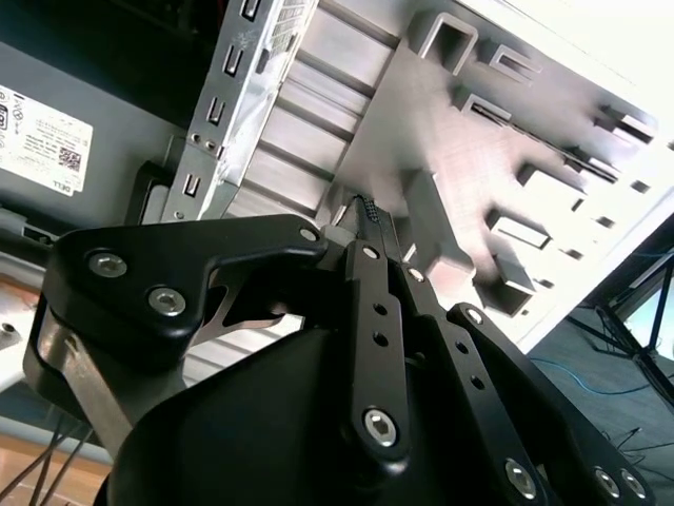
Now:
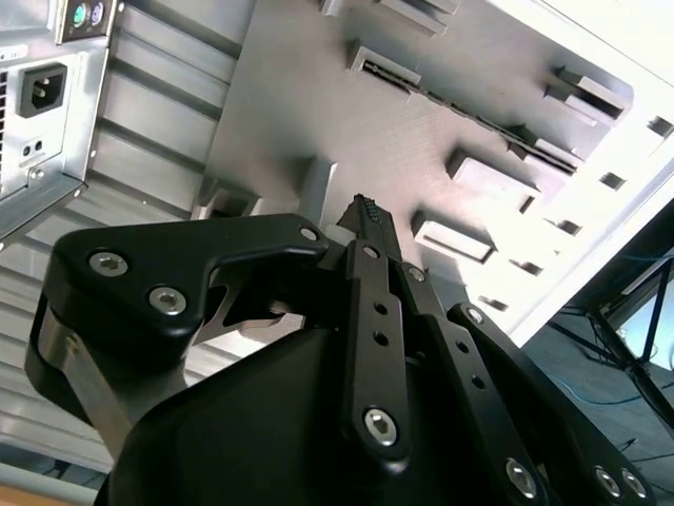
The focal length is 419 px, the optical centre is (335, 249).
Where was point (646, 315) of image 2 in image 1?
[651, 307]
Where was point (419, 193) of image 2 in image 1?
[495, 196]
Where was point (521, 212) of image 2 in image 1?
[573, 210]
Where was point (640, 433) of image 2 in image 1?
[645, 422]
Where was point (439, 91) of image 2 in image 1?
[522, 124]
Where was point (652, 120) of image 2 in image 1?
[671, 142]
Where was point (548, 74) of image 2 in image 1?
[597, 110]
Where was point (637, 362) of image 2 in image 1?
[644, 350]
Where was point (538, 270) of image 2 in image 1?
[580, 256]
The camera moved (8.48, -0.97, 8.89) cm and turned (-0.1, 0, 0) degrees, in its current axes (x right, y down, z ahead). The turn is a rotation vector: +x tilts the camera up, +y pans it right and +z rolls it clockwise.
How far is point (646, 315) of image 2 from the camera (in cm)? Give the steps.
Same point in image 1: (651, 307)
Lens distortion: small
Without the rotation = (651, 307) rotated by (0.1, 0, 0) degrees = (651, 306)
Shift in y = 306 - 315 = -9 px, too small to triangulate
Depth: about 119.1 cm
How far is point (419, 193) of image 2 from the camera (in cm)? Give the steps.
Same point in image 1: (495, 196)
Lens distortion: small
Without the rotation = (495, 196) rotated by (0.1, 0, 0) degrees = (495, 195)
Shift in x = 495 - 419 = 76 px
Pixels from centre = 495 - 335 = 160 px
Depth = (focal length * move right - pixels from centre * move ahead) / shift = (419 * 8.48 - 160 * 8.89) / 76 = (3553.12 - 1422.4) / 76 = 2130.72 / 76 = 28.0 cm
